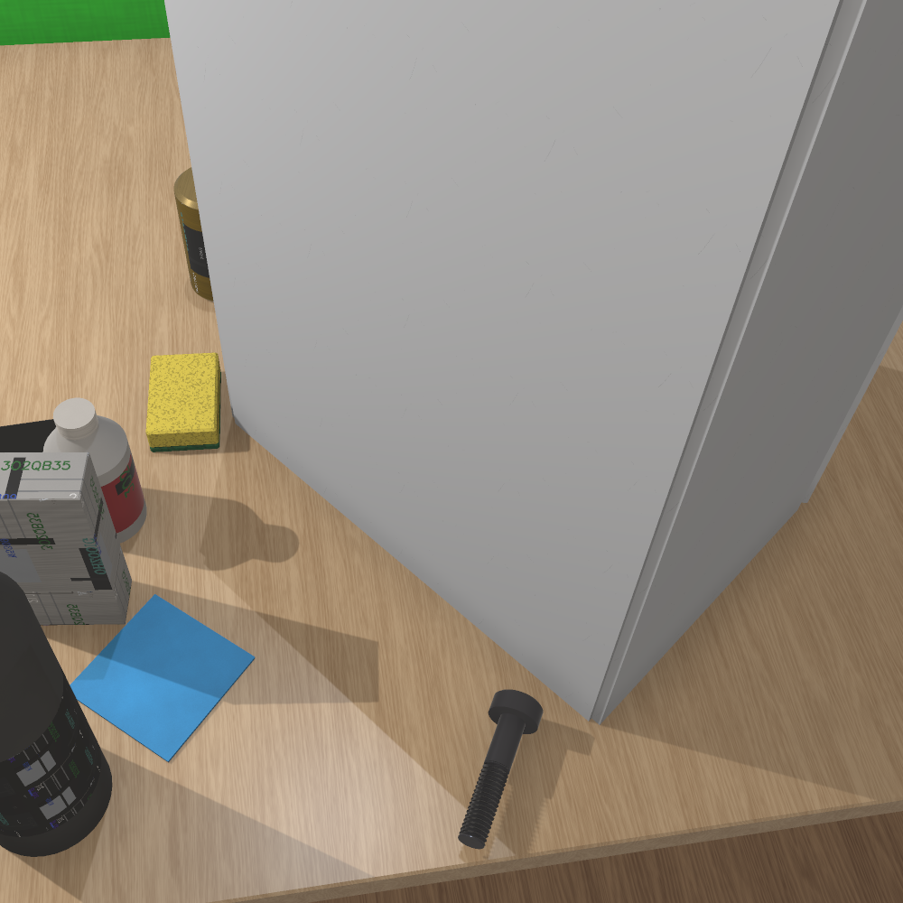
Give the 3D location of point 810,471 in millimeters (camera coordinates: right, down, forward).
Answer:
(288, 16, 898)

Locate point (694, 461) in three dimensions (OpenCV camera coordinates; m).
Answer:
(0.127, 0.005, 0.582)

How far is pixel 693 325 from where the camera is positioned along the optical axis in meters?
0.520

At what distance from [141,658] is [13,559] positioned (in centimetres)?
12.5

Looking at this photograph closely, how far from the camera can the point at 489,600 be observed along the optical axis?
84.0 centimetres

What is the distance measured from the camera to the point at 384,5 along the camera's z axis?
21.40 inches

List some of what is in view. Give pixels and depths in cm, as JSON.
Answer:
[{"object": "box", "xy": [61, 539], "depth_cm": 77.3}, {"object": "bolt", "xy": [498, 760], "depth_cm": 78.7}]

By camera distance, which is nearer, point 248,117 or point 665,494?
point 665,494

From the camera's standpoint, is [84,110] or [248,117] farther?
[84,110]

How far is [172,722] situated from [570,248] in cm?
48.1

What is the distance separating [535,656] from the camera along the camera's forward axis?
83.9cm

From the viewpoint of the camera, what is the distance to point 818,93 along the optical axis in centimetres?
41.0

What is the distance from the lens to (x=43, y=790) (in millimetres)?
689

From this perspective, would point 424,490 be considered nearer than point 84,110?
Yes

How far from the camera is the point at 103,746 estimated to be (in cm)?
80.9

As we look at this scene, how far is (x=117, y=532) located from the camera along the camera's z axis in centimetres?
90.3

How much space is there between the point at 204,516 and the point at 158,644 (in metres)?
0.123

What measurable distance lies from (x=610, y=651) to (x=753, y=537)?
7.42 inches
